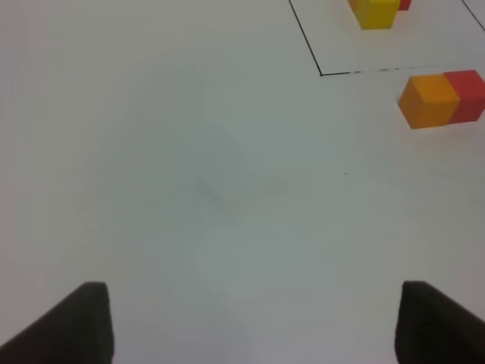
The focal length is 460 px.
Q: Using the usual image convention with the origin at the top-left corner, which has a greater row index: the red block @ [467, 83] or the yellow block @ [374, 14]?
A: the red block
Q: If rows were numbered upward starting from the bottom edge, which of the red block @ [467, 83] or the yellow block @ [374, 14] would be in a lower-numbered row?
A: the red block
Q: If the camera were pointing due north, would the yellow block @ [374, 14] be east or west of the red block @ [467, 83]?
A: west
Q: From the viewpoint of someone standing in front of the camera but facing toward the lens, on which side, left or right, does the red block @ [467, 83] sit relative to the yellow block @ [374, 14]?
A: left
